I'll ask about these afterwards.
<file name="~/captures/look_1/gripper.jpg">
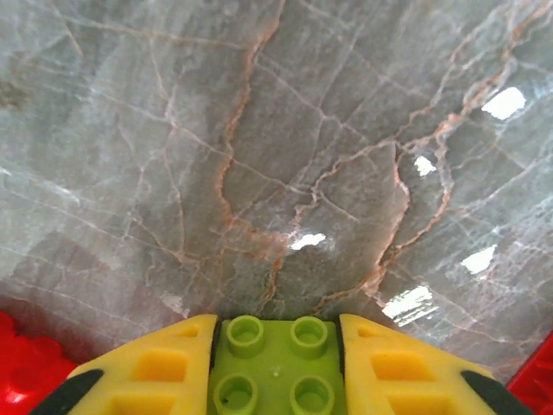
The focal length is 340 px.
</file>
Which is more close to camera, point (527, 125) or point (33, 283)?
point (527, 125)

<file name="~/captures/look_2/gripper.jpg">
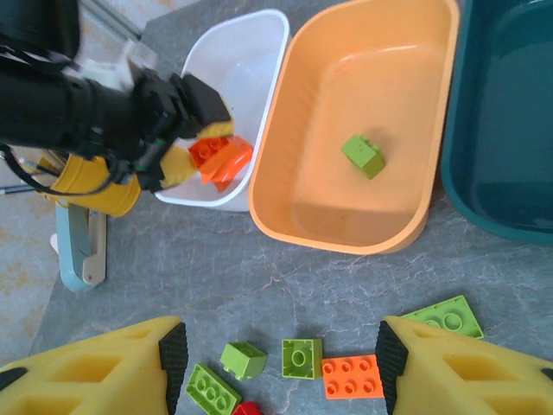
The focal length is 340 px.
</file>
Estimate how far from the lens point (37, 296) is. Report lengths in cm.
61.8

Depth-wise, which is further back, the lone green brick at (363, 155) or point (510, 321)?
lone green brick at (363, 155)

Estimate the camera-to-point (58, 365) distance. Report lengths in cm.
6.4

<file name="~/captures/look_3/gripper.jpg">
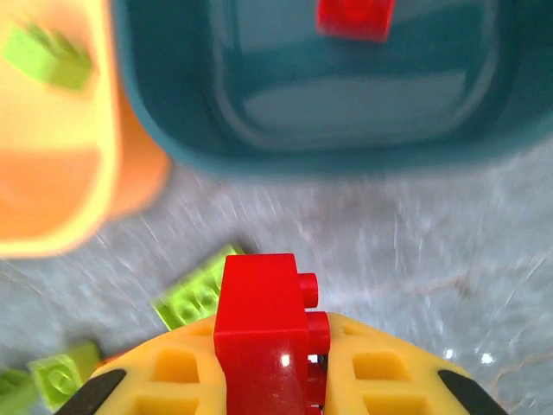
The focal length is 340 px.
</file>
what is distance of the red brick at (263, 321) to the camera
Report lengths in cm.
6.8

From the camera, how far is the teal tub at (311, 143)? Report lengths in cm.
17.7

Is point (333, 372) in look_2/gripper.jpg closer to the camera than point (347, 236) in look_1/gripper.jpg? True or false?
false

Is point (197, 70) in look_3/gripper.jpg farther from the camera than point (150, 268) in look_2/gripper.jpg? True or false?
false

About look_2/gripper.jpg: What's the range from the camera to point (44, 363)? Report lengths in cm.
6.5

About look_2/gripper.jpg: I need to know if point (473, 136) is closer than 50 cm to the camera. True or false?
true

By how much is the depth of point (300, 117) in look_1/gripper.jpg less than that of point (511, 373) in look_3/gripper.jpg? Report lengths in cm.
10.6

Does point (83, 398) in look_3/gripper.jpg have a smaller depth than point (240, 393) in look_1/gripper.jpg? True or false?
true

